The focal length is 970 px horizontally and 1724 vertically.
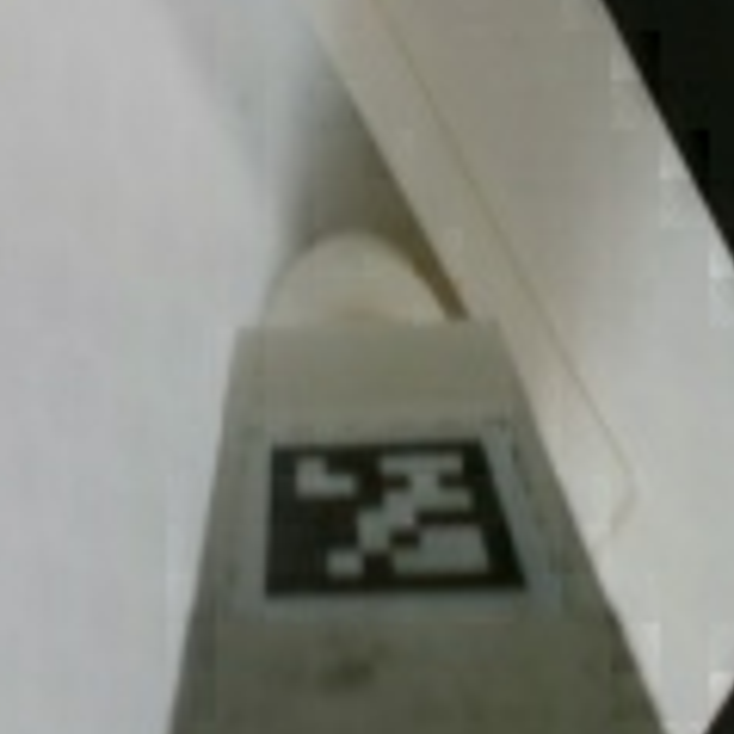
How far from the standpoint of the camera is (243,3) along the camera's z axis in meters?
0.145

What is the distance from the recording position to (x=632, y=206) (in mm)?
125

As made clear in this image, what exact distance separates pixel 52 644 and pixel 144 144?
47mm

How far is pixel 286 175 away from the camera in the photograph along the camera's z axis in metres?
0.148

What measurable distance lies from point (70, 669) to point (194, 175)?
0.158 ft

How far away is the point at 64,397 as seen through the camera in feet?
0.486

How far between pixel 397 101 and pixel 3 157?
0.205 ft

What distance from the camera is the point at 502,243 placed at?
12.5cm

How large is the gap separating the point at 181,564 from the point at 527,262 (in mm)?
61

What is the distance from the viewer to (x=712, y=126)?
154mm

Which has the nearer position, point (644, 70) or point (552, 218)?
point (552, 218)

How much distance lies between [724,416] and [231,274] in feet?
0.232

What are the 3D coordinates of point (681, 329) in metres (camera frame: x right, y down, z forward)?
(0.040, -0.003, 0.127)

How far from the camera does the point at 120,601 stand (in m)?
0.151

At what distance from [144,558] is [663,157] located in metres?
0.083

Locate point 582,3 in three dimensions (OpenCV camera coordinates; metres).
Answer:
(0.027, -0.025, 0.122)

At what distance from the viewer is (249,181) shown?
5.80 inches

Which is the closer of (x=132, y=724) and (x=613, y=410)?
(x=613, y=410)

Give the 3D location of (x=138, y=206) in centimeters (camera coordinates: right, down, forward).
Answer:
(-3.5, -1.4, 14.6)

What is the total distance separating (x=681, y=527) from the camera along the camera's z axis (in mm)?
130

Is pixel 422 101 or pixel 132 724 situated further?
pixel 132 724
